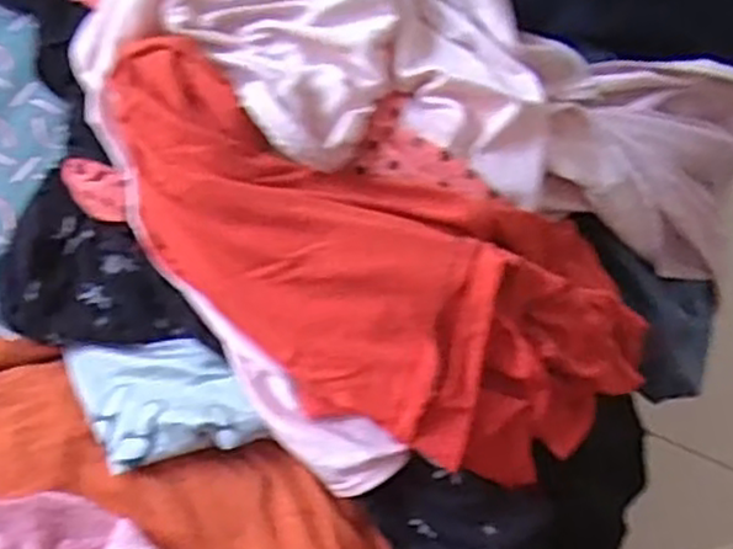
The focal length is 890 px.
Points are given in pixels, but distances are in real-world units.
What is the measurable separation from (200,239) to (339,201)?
0.305 ft

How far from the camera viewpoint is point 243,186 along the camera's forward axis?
0.555m

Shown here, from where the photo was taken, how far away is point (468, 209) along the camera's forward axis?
57.7 cm

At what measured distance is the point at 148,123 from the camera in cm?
57.2

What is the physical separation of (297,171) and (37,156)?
10.27 inches

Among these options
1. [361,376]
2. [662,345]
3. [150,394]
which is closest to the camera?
[361,376]

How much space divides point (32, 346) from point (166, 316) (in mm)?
104

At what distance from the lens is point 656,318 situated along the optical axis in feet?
2.245

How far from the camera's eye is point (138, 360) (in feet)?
2.026

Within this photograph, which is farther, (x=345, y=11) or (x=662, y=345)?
(x=662, y=345)

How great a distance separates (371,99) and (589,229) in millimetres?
196

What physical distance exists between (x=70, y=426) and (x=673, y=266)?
18.31 inches

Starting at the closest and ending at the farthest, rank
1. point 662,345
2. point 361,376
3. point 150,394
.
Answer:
point 361,376, point 150,394, point 662,345

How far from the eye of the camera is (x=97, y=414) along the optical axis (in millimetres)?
603

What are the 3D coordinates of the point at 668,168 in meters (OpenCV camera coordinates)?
(0.225, -0.079, 0.658)

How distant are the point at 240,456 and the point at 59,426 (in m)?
0.127

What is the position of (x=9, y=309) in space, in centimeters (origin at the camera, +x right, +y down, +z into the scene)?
(-24.9, 2.5, 62.4)

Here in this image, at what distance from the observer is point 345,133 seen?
572 mm

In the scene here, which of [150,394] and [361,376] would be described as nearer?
[361,376]

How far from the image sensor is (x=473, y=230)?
0.577 meters

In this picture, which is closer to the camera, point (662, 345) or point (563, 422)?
point (563, 422)

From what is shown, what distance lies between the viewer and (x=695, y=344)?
73.8 centimetres

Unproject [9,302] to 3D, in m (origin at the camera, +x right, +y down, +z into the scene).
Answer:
(-0.250, 0.019, 0.625)
